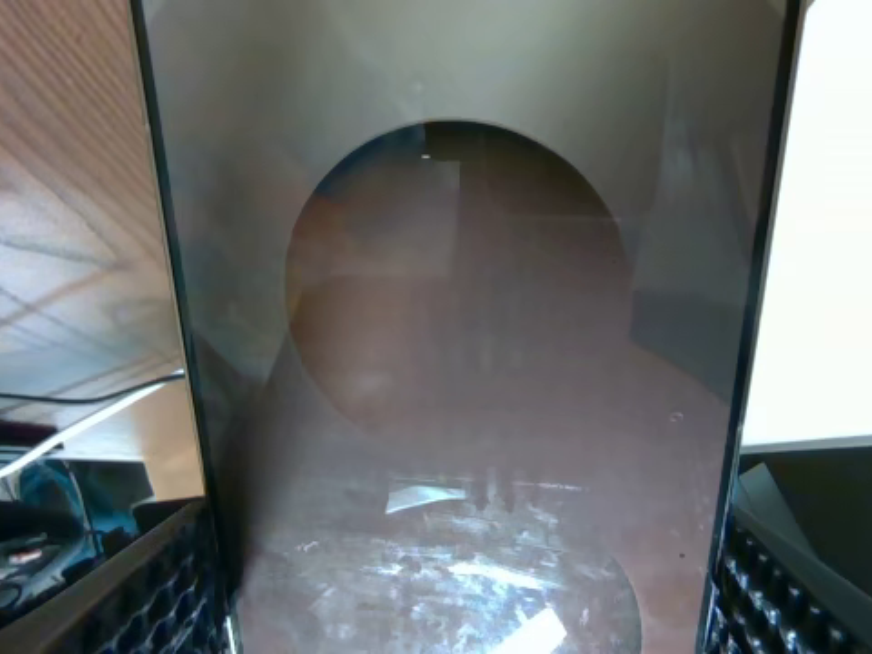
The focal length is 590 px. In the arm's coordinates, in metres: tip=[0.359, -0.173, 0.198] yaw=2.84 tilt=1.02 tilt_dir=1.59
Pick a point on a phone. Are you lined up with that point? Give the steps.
Phone: at (467, 364)
Going straight down, the gripper lands at: (474, 536)
Error right in the picture ~ 0.011 m
Error up in the picture ~ 0.019 m
Picture right, in the arm's axes = (cos(yaw), sin(yaw)) = (cos(2.84), sin(2.84)) = (-0.955, 0.297)
Picture up, in the arm's axes = (-sin(yaw), cos(yaw)) = (-0.297, -0.955)
Move = error right * picture right + error up * picture up = 0.011 * (-0.955, 0.297) + 0.019 * (-0.297, -0.955) = (-0.016, -0.015) m
Target = tip + move = (0.359, -0.173) + (-0.016, -0.015) = (0.343, -0.188) m
Length of the move = sqrt((-0.016)**2 + (-0.015)**2) = 0.022 m
Lined up (within 0.02 m)? 0.022 >= 0.02, so no
